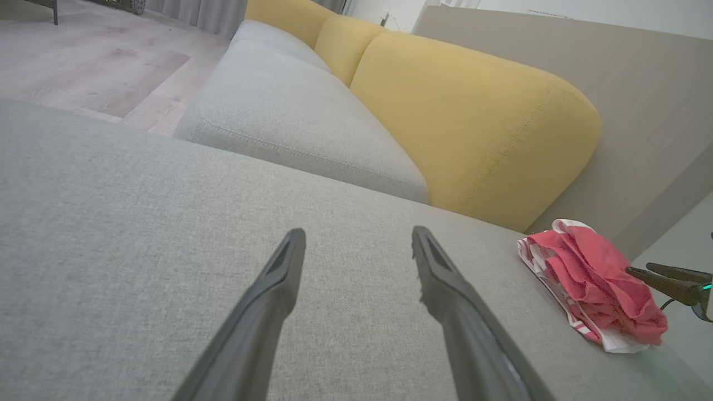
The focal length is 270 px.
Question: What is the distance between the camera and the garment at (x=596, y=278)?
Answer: 31.1cm

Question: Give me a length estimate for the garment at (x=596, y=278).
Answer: 19.3cm

